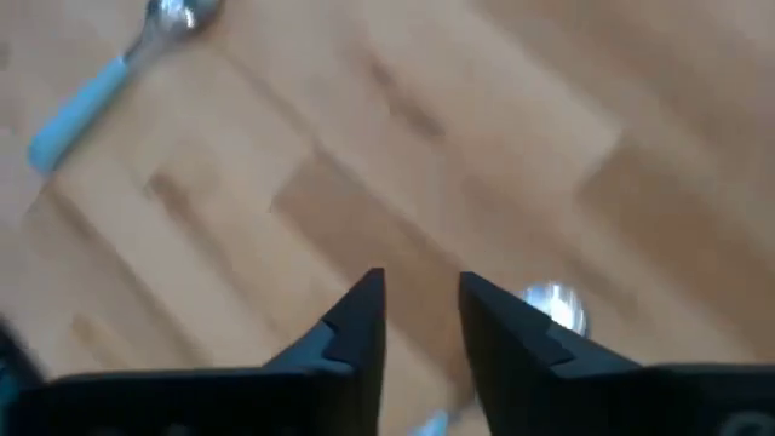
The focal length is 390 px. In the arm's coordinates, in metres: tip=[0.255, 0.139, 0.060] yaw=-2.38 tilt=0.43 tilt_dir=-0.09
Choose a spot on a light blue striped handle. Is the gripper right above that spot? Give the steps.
Light blue striped handle: pixel (55, 139)
Going straight down, the gripper lands at: (463, 253)
Gap right in the image ≈ -0.244 m
Gap up in the image ≈ 0.061 m
Image right, in the arm's axes = (cos(yaw), sin(yaw)) = (cos(-2.38), sin(-2.38)) = (-0.724, -0.690)
Image up, in the arm's axes = (-sin(yaw), cos(yaw)) = (0.690, -0.724)
Move = gap right × image right + gap up × image up = -0.244 × (-0.724, -0.690) + 0.061 × (0.690, -0.724) = (0.219, 0.124) m
New position = tip + move = (0.255, 0.139) + (0.219, 0.124) = (0.474, 0.263) m
Length of the move = √(0.219² + 0.124²) = 0.252 m
Lined up (within 0.02 m)? 0.252 ≥ 0.02, so no
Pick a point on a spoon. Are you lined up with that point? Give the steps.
Spoon: pixel (176, 17)
Going straight down, the gripper lands at: (463, 253)
Gap right in the image ≈ -0.156 m
Gap up in the image ≈ 0.124 m
Image right, in the arm's axes = (cos(yaw), sin(yaw)) = (cos(-2.38), sin(-2.38)) = (-0.724, -0.690)
Image up, in the arm's axes = (-sin(yaw), cos(yaw)) = (0.690, -0.724)
Move = gap right × image right + gap up × image up = -0.156 × (-0.724, -0.690) + 0.124 × (0.690, -0.724) = (0.199, 0.018) m
New position = tip + move = (0.255, 0.139) + (0.199, 0.018) = (0.454, 0.157) m
Length of the move = √(0.199² + 0.018²) = 0.200 m
Lined up (within 0.02 m)? 0.200 ≥ 0.02, so no
